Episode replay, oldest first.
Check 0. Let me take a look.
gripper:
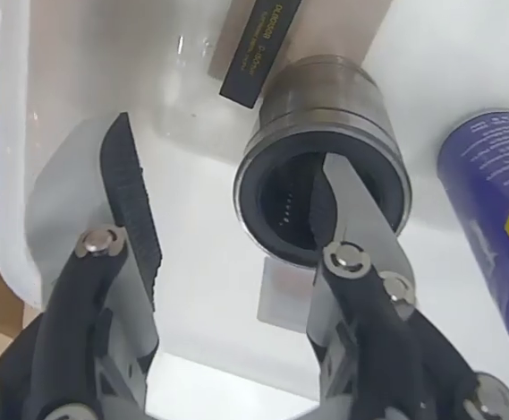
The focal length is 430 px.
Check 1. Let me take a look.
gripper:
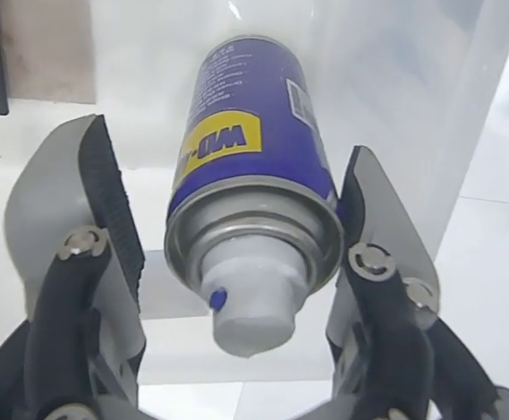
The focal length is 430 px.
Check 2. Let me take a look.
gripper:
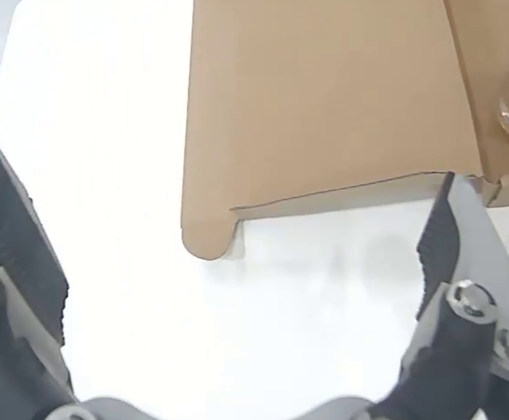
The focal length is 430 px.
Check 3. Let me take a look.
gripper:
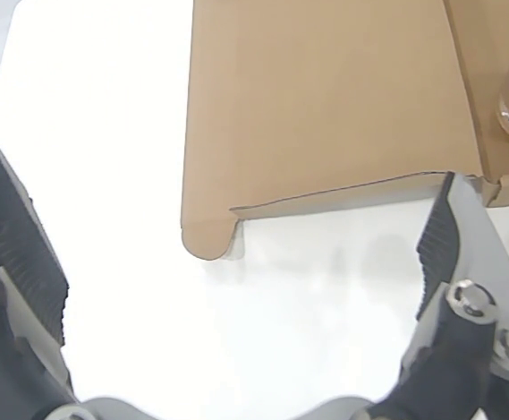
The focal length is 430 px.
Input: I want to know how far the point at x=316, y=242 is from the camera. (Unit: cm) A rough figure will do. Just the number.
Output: 39
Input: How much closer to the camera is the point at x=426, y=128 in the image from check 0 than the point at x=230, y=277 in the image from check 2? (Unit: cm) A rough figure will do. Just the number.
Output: 23
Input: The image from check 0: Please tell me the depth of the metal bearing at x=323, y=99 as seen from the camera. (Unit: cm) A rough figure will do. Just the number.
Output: 13
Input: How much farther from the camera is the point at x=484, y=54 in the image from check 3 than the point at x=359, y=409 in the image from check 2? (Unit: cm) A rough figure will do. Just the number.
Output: 31
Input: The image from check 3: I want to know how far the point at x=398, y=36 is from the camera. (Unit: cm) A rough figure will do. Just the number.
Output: 35
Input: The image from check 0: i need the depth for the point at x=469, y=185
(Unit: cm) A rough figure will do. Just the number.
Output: 15
